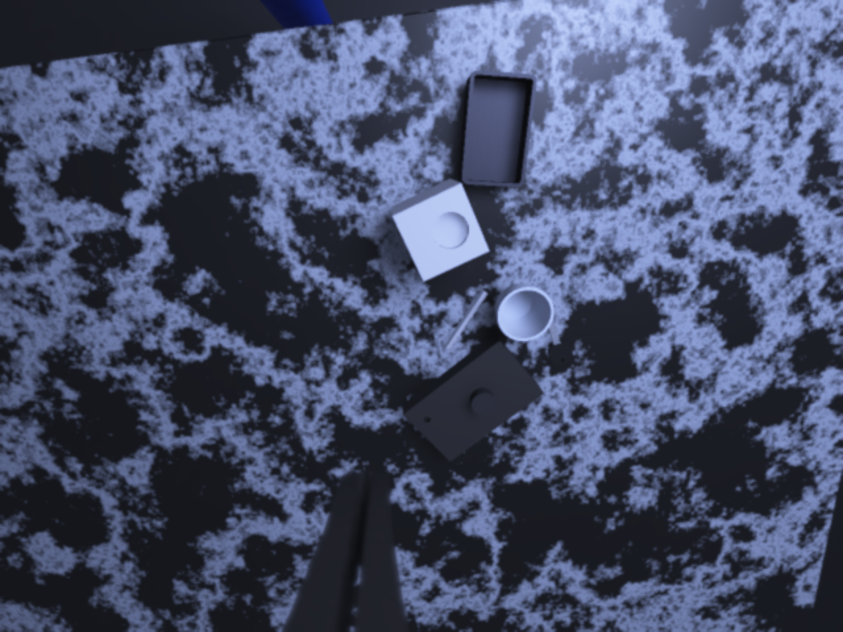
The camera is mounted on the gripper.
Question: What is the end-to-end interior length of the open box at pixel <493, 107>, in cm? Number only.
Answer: 9

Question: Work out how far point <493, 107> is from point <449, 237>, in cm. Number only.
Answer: 13

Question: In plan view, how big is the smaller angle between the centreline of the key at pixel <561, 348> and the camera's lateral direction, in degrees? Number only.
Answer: 70

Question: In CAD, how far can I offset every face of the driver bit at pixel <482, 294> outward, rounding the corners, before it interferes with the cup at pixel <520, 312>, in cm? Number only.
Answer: 1

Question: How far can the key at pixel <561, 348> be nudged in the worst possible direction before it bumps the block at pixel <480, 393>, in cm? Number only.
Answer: 3

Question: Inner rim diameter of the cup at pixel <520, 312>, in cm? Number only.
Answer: 5

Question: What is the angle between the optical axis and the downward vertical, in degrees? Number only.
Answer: 19

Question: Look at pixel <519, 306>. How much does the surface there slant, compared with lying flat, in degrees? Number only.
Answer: 0

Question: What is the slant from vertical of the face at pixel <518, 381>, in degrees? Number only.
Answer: 90

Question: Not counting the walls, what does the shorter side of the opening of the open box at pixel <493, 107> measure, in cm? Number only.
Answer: 5

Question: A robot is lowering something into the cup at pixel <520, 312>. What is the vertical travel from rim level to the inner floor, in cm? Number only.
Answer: 4

